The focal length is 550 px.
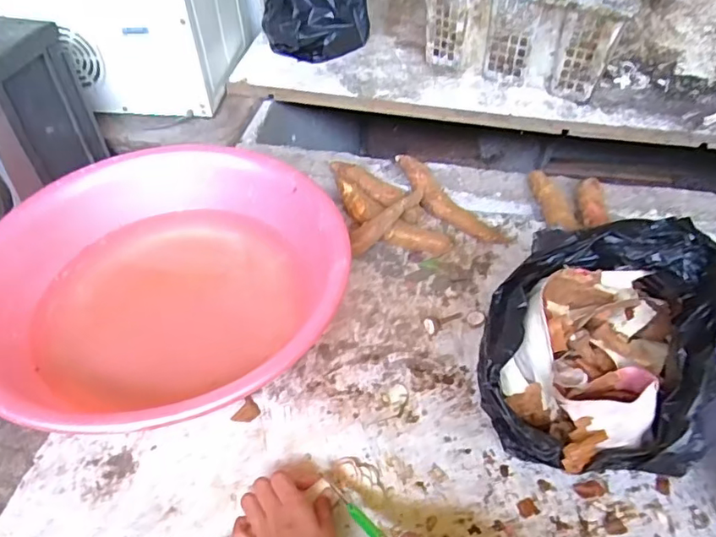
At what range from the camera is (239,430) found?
0.580 m

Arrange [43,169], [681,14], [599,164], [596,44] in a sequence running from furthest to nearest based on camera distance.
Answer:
[599,164]
[681,14]
[596,44]
[43,169]

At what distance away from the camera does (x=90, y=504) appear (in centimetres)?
52.8

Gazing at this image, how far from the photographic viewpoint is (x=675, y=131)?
0.887 metres

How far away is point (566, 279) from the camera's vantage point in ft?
1.859

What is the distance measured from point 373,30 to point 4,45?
675 millimetres

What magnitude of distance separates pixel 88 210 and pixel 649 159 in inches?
60.94

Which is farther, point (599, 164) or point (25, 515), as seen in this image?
point (599, 164)

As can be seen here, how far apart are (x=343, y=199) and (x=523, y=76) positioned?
41.2 centimetres

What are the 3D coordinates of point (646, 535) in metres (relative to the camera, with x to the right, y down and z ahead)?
(0.263, 0.244, 0.502)

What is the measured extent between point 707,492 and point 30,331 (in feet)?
2.377

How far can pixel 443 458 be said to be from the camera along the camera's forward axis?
555mm

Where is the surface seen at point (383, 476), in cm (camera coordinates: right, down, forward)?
(2.5, 20.7, 54.2)

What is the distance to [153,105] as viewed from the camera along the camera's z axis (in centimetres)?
93.1

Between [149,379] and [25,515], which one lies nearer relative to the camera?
[25,515]

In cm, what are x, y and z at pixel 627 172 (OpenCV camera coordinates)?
(83.6, -29.6, 173.9)

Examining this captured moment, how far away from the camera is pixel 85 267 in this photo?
0.703 m

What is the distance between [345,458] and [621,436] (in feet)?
0.866

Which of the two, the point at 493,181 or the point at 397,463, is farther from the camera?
the point at 493,181

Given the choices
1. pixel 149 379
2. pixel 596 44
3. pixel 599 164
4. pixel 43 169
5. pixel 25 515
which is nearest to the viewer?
pixel 25 515

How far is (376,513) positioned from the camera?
515 mm

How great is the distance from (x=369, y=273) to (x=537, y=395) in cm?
27.5

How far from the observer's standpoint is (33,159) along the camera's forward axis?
2.444 feet
